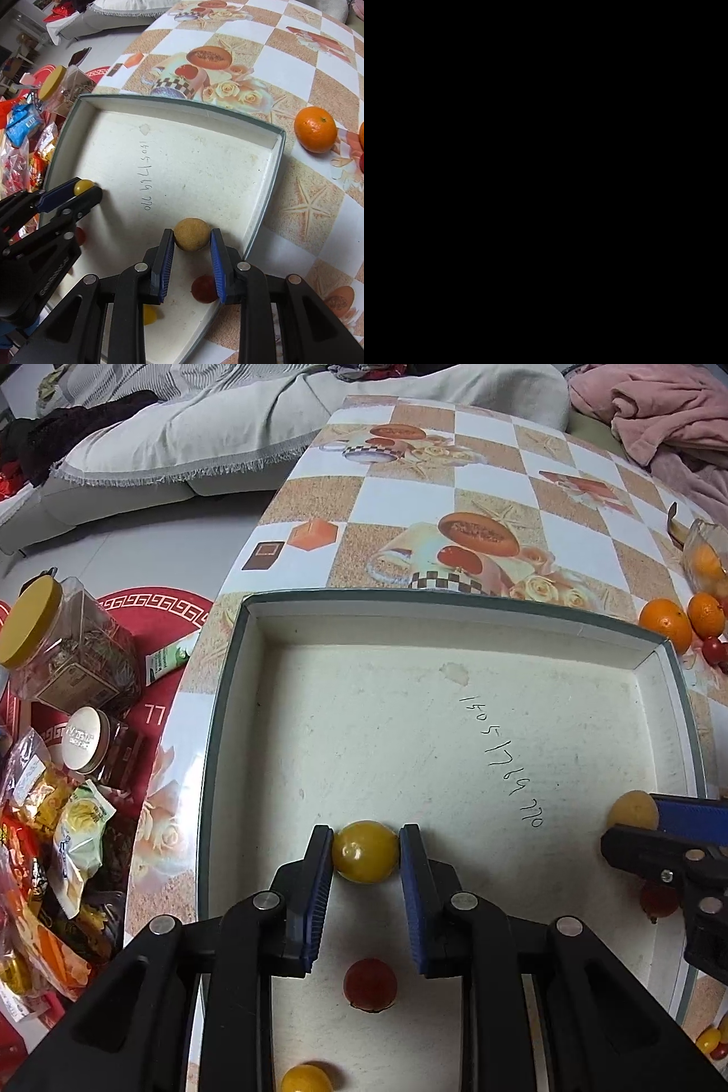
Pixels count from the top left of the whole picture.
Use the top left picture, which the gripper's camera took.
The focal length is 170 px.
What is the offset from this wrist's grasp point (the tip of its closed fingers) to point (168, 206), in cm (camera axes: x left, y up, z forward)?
(1.9, 2.4, 1.3)

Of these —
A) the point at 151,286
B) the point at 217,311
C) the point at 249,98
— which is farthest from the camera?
the point at 249,98

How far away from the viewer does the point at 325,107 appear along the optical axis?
0.375 ft

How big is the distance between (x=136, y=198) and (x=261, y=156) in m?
0.111

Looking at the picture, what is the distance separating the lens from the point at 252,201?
0.405ft

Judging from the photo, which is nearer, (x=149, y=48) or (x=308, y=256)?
(x=308, y=256)

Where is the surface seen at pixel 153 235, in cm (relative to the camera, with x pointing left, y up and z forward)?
(2.5, -4.5, 14.0)

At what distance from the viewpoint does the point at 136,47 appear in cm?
19.2

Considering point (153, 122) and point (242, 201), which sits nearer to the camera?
point (242, 201)

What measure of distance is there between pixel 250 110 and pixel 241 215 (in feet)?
0.303

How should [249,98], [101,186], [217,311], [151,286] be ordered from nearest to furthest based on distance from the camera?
[151,286], [217,311], [249,98], [101,186]

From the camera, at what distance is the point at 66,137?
158mm

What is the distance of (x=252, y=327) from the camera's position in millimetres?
38

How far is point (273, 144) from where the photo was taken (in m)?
0.114

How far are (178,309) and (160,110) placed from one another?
0.585ft

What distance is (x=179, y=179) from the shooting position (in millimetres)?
141

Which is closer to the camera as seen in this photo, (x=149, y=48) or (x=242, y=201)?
(x=242, y=201)

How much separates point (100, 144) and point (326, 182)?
8.88 inches

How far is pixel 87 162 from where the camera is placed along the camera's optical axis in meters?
0.175

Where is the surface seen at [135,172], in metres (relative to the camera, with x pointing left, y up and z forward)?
(0.042, 0.009, 0.153)

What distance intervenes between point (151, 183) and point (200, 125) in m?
0.065

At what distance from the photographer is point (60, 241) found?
0.280ft

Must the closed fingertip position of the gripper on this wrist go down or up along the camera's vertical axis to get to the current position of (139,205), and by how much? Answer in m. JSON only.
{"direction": "up", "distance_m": 0.023}

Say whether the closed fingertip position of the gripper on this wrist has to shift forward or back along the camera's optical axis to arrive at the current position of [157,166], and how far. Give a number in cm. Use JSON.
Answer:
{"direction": "forward", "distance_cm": 2.1}

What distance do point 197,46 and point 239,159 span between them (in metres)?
0.153

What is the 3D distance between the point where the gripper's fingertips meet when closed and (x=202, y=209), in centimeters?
2.4

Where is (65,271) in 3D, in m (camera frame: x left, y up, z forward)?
(0.071, -0.052, 0.075)
